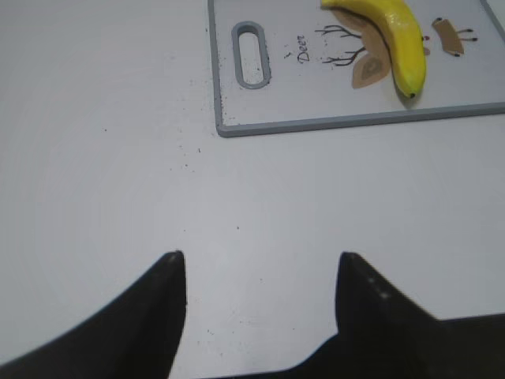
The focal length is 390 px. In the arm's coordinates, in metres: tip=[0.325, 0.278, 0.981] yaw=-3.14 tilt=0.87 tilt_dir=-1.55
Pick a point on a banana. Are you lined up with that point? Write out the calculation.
Banana: at (391, 16)
Where the gripper would land if it went straight down: (263, 354)
Error right in the picture ≈ 0.148 m
Error up in the picture ≈ 0.353 m
Picture right, in the arm's axes = (cos(yaw), sin(yaw)) = (cos(-3.14), sin(-3.14)) = (-1.000, -0.002)
Picture up, in the arm's axes = (-sin(yaw), cos(yaw)) = (0.002, -1.000)
Move = error right · picture right + error up · picture up = 0.148 · (-1.000, -0.002) + 0.353 · (0.002, -1.000) = (-0.147, -0.353) m
Goal = tip + move = (0.325, 0.278) + (-0.147, -0.353) = (0.178, -0.075) m
Distance to move = √((-0.147)² + (-0.353)²) = 0.382 m
Lined up (within 0.02 m)? 0.382 ≥ 0.02, so no
